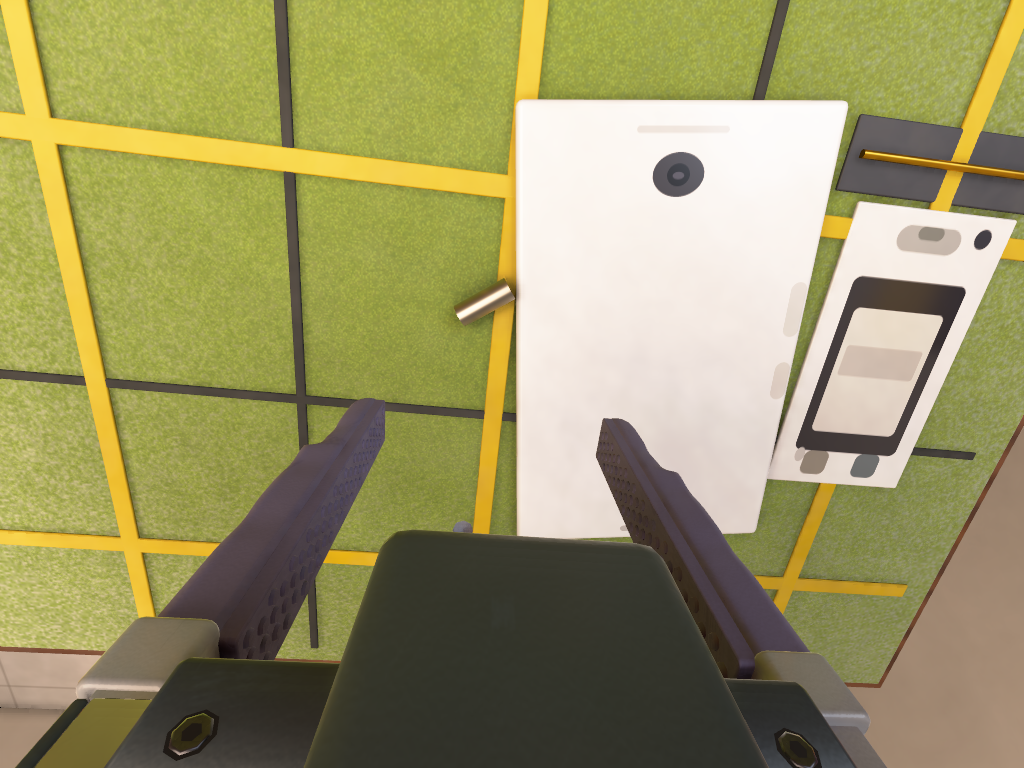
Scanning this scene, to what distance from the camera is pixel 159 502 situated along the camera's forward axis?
397 mm

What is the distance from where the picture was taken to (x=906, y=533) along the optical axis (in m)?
0.442

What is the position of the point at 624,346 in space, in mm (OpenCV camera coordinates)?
(90, -30, 354)

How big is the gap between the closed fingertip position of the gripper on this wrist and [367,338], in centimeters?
22.2

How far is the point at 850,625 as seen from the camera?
1.581ft

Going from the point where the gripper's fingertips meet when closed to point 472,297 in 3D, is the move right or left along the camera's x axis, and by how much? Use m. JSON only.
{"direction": "left", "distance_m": 0.023}

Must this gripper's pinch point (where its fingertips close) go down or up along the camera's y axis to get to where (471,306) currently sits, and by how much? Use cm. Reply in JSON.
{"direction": "up", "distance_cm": 7.5}

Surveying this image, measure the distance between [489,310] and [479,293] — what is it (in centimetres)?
1.5

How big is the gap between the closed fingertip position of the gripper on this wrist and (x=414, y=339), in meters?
0.208

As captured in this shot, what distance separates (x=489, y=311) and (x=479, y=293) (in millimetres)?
15

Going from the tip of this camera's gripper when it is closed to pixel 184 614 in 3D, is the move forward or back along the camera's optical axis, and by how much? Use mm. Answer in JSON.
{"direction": "back", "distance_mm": 97}

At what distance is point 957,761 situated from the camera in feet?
3.805

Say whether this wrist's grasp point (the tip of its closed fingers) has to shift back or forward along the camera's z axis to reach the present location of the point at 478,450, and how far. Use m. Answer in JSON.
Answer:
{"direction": "forward", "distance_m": 0.224}

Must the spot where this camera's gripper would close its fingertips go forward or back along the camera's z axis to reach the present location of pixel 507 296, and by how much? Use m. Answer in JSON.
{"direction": "forward", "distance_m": 0.162}

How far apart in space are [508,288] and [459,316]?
4.2cm

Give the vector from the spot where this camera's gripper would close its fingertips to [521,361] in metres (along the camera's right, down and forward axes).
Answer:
(0.014, -0.035, 0.187)

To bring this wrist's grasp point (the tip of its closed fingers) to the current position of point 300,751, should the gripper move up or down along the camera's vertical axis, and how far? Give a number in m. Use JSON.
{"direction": "down", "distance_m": 0.021}

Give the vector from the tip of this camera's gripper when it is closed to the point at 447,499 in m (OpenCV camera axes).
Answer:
(-0.053, 0.089, 0.240)

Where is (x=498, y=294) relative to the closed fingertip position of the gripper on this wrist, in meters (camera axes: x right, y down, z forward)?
(-0.003, -0.083, 0.161)

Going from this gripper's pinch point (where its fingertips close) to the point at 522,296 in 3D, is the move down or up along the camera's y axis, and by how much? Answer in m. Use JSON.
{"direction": "up", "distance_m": 0.084}
